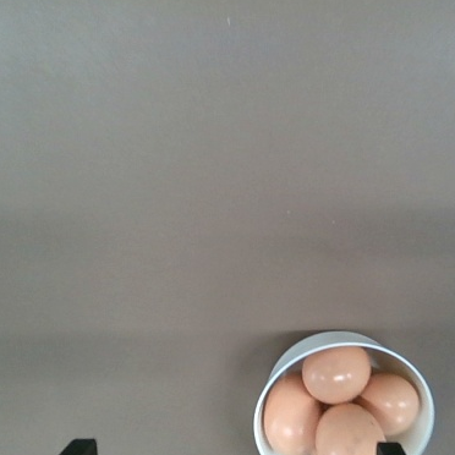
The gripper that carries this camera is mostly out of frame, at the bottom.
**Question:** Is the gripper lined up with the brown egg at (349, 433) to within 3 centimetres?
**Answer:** No.

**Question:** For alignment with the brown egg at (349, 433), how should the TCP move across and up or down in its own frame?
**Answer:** Right: 5.7 centimetres, then down: 4.3 centimetres.

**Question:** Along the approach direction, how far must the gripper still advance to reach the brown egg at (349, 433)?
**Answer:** 10.8 centimetres.

